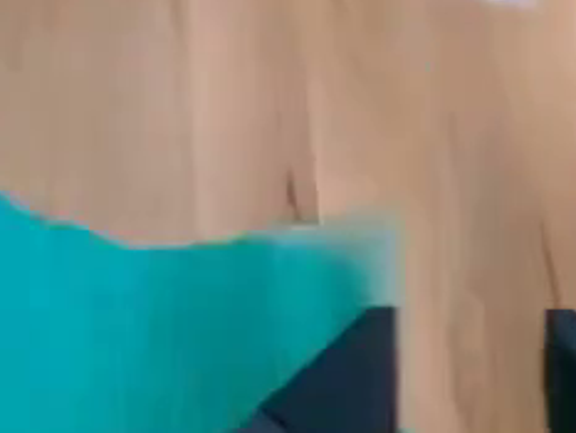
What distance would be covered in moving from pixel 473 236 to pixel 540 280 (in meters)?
0.032

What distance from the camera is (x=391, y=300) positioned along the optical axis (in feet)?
0.968

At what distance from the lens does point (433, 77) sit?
31.5 cm

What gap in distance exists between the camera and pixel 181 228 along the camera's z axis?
0.294 meters

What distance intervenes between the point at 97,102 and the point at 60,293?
69 millimetres

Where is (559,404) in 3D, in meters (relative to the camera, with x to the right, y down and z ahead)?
(0.033, 0.022, 0.092)

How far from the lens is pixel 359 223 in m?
0.300

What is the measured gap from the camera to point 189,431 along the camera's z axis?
279mm

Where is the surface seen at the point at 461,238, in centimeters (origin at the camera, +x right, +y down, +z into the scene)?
(6.7, 0.9, 30.3)

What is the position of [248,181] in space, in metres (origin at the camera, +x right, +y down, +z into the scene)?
(-0.013, -0.013, 0.299)

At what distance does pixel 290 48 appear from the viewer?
312mm

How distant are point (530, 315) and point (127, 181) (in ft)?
0.517

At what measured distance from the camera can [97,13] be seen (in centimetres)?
30.7

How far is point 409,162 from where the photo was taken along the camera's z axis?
307 mm

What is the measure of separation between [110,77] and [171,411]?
4.79 inches

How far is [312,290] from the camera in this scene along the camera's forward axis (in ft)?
0.962

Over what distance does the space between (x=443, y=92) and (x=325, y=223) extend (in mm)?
73

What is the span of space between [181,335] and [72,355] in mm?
36
